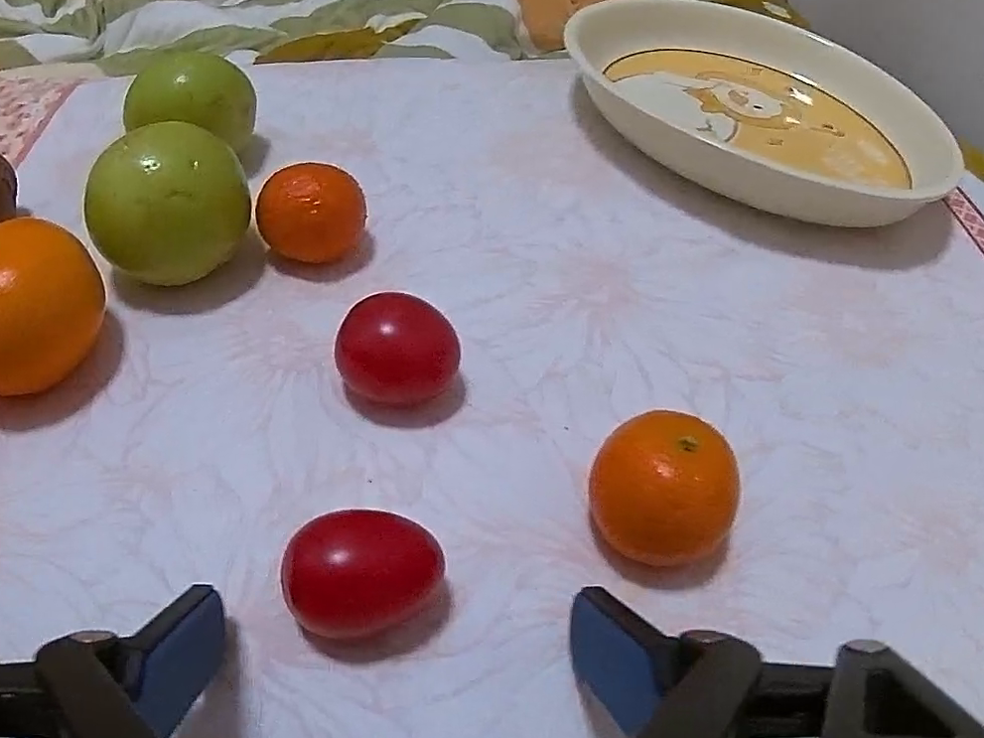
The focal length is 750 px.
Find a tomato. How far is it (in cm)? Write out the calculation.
Location: (360, 573)
Opposite edges: (279, 576), (445, 576)
Size in pixels = 445 - 279 = 166 px
Physical size ≈ 3.6 cm
Distance = focal length × physical size / size in pixels = 750 × 3.6 / 166 = 16.3 cm
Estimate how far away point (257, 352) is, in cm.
22.3
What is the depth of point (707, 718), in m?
0.073
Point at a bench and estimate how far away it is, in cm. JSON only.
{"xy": [731, 369], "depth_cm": 21.6}
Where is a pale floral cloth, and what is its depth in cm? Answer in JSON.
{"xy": [582, 290], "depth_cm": 23.9}
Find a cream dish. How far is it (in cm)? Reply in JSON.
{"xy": [766, 111], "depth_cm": 32.2}
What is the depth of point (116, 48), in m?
0.828
